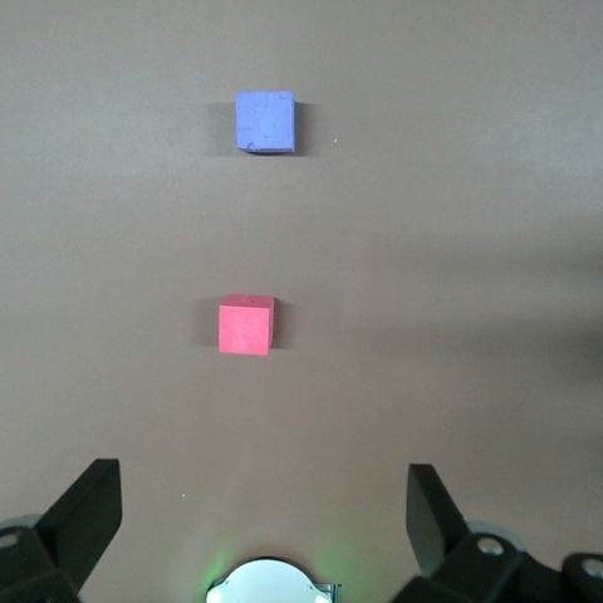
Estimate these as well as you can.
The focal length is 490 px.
fingertips to the purple-blue cube @ (x=264, y=112), forward component along the gripper's axis only in centimeters? Just the number.
37.7
Robot self-check: advance 50cm in gripper direction; still short of the pinkish-red cube @ (x=245, y=314)? Yes or no?
no
What lateral correction lines the TCP up with the purple-blue cube @ (x=264, y=112) in centimeters? Just the number. Positive means right.
-2.4
If I wanted my jaws lined up with the pinkish-red cube @ (x=245, y=314), how far would I slide sideways in centimeters? Just the number. Positive means right.
-4.9
